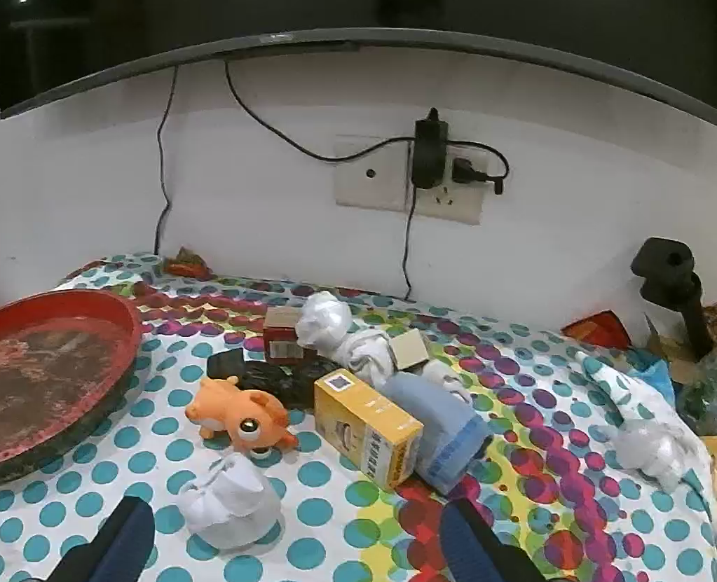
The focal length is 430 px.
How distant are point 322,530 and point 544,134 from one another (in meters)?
0.440

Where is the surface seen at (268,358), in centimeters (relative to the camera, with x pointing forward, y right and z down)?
(41.1, -8.8, 6.6)

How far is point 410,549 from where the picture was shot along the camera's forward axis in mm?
242

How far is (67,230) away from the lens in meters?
0.655

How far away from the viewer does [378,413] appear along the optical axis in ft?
0.946

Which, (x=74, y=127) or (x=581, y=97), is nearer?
(x=581, y=97)

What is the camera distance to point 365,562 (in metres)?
0.232

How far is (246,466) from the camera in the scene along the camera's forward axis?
23.6 centimetres

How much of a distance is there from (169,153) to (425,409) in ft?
1.599

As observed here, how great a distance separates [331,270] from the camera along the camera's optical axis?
1.854 ft

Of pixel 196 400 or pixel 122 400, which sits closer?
pixel 196 400

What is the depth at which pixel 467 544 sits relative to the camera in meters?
0.090

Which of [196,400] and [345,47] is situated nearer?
[196,400]

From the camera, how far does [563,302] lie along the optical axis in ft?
1.620

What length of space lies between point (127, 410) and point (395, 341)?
250 mm

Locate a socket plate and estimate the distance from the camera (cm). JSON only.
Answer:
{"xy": [399, 183], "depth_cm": 48.6}

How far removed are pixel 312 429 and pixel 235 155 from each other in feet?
1.206

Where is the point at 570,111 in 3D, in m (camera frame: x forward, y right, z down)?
(0.403, 0.233, -0.206)
